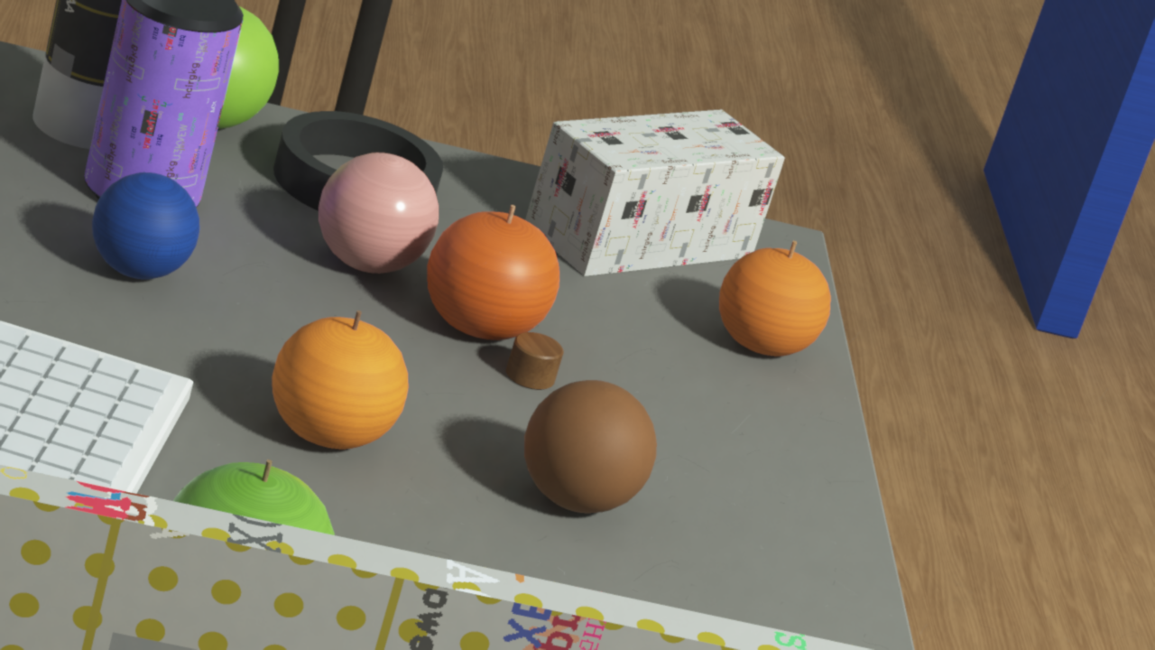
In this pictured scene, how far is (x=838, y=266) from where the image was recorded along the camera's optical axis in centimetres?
343.2

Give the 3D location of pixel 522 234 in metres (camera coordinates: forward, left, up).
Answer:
(1.684, 0.030, 0.049)

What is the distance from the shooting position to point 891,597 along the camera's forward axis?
5.194ft

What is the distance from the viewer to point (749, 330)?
1.757 m

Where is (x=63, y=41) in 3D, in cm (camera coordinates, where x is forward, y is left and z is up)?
(176.1, 29.0, 16.0)

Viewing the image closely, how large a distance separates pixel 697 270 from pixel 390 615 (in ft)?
2.337

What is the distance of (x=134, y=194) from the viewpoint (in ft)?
5.364

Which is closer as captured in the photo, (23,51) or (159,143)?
(159,143)

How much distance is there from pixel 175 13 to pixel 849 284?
180.0cm

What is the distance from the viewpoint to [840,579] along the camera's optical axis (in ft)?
5.201

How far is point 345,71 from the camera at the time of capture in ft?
9.760

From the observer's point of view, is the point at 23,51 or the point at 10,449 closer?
the point at 10,449

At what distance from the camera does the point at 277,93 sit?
11.099 ft

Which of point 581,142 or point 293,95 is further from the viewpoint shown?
point 293,95

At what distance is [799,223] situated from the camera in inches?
138.02

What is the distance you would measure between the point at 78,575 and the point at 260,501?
212 millimetres

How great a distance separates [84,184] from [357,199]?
0.161 metres
